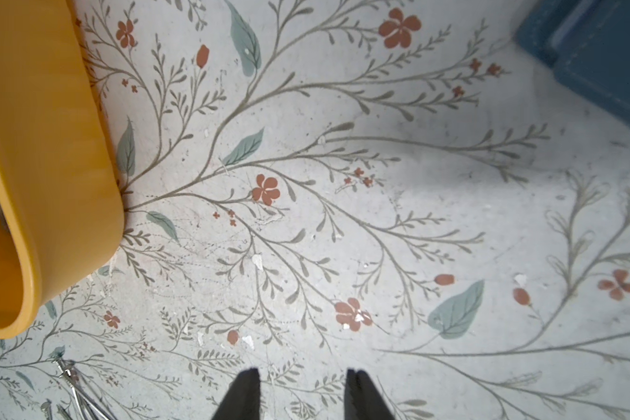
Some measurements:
Determine the left-right offset of the loose nails seen at (67, 371) from the fingertips. (Unit: metres)
=> Left by 0.201 m.
Along the gripper's pointing direction, how far is the fingertip plane from the loose nails seen at (67, 371)? (Unit: metres)
=> 0.117 m.
